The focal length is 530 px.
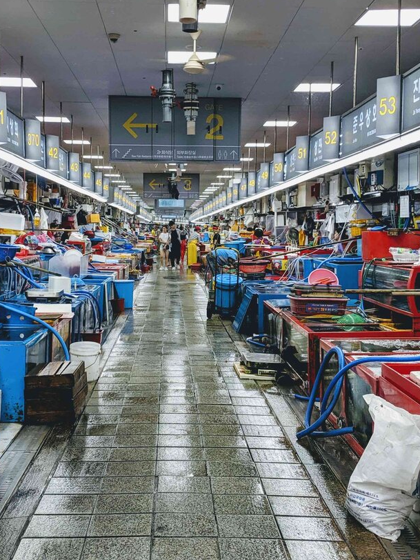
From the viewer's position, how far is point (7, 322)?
4.90m

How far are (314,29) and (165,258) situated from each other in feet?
71.0

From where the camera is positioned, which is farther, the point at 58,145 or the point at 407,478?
the point at 58,145

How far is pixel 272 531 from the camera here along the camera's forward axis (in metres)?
3.04

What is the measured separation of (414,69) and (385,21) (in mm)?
1159

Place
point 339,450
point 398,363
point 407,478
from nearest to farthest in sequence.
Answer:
point 407,478 < point 398,363 < point 339,450

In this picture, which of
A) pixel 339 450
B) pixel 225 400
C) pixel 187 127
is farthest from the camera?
pixel 187 127

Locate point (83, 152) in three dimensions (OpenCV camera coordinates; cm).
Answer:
(-379, -380, 1525)

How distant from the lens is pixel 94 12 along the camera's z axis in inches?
227

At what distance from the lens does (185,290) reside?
14.9 m

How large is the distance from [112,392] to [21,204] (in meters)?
7.28

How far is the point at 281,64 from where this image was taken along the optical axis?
7.77 meters

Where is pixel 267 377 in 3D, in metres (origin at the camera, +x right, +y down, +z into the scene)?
(0.63, 1.07, 6.03)

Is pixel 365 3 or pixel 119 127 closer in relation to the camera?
pixel 365 3

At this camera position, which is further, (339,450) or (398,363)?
(339,450)

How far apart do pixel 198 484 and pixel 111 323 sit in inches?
234

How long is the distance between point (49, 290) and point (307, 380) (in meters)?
2.85

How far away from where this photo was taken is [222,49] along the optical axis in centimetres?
706

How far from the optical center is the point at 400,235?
8.36 m

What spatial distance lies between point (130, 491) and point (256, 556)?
97 cm

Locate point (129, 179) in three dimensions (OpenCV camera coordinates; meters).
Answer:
(-3.97, -4.94, 25.37)

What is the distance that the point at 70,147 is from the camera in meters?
15.0

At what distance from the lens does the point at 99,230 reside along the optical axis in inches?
657
